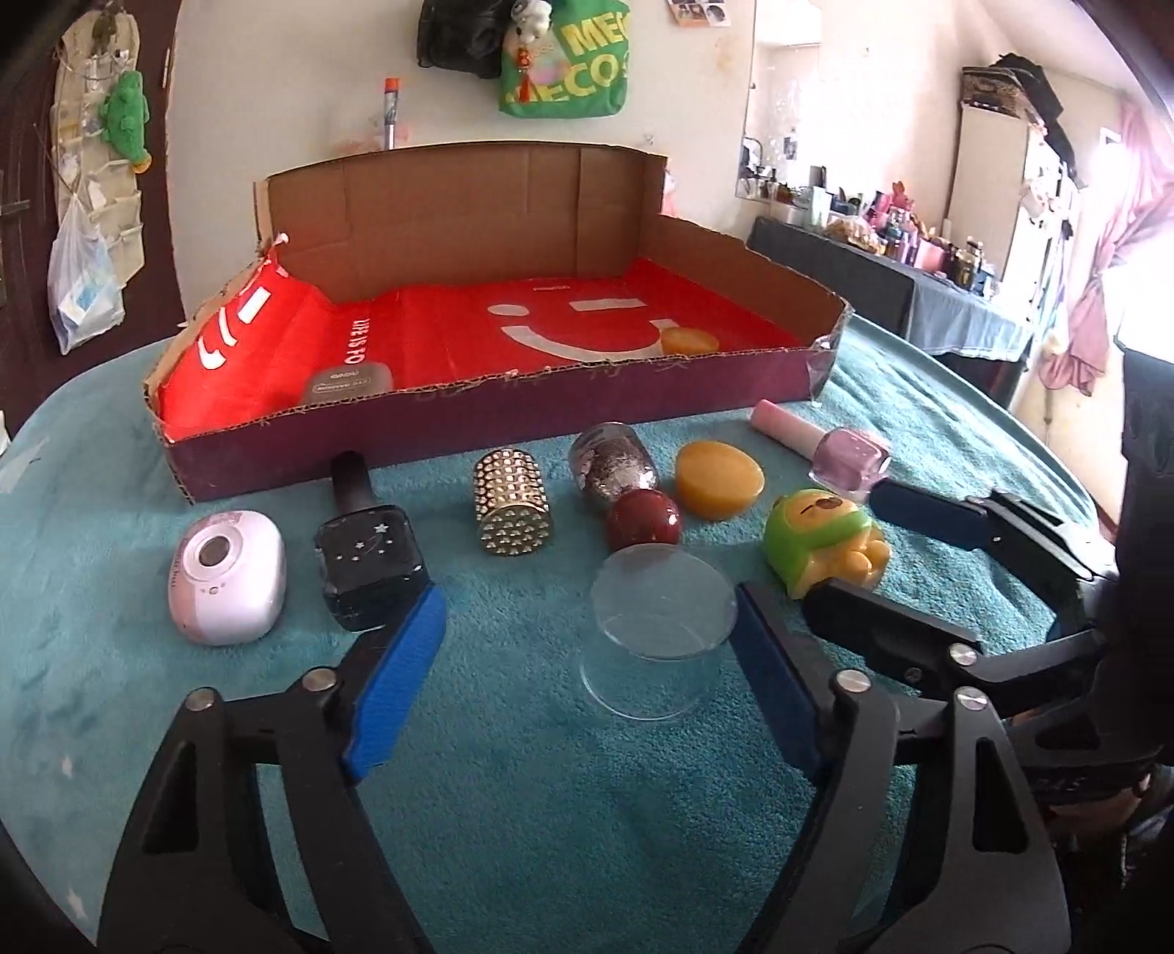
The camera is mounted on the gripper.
<question>Against the studded gold cylinder, is the cardboard box near (462,213) farther from or nearer to the camera? Reply farther or closer.</question>
<answer>farther</answer>
<question>Please state whether the cardboard box near (462,213) is down or up from the green-and-yellow toy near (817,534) in the image frame.</question>
<answer>up</answer>
<question>The green-and-yellow toy is fixed in place; which horizontal direction should the cardboard box near (462,213) be shifted to reach it?</question>
<answer>right</answer>
<question>Is the width of the studded gold cylinder smaller than 2 inches? (yes/no)</question>
<answer>yes</answer>
<question>Where is the cardboard box near (462,213) vertically in the frame compared to the studded gold cylinder, up or down?</question>
<answer>up</answer>
<question>With respect to the camera, is the green-and-yellow toy moved farther or closer when it's brought to the cardboard box near (462,213)?</question>
<answer>farther</answer>
<question>Which way along the image's horizontal axis does the studded gold cylinder need to go to meet the green-and-yellow toy? Reply with left or right.</question>
<answer>right</answer>
